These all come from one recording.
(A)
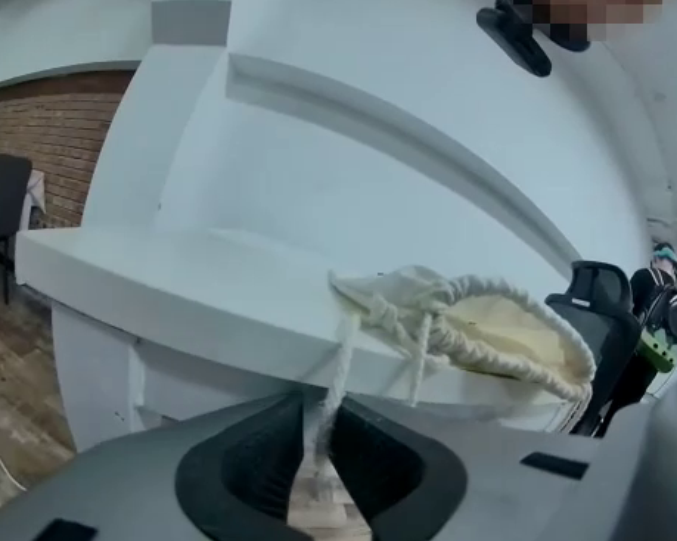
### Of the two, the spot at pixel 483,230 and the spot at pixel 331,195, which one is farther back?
The spot at pixel 483,230, by depth.

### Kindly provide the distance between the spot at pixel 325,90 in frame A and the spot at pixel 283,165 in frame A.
Close to 0.416 m.

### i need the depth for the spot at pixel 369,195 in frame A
The camera is 1.068 m from the spot at pixel 369,195 in frame A.

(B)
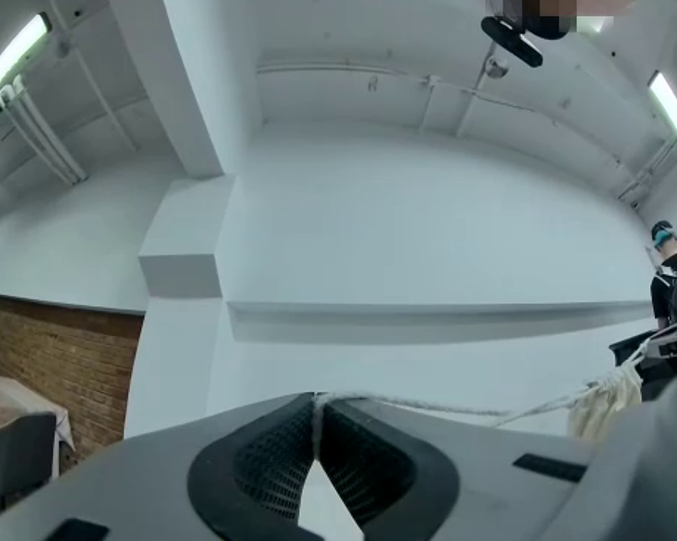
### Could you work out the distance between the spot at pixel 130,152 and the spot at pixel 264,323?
Looks like 2.406 m.

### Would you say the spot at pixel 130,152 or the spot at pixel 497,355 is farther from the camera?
The spot at pixel 130,152 is further away.

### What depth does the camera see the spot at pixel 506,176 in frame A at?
1.047 m from the camera.

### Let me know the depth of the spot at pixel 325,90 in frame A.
I'd say 0.900 m.

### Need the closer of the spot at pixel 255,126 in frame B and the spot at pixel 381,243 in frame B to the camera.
The spot at pixel 381,243 in frame B is in front.

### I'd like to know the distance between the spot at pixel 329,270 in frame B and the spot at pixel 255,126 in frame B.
1.410 m

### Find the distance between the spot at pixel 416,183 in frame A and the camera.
That's 1.110 m.

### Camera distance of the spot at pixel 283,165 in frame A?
It's about 0.967 m away.

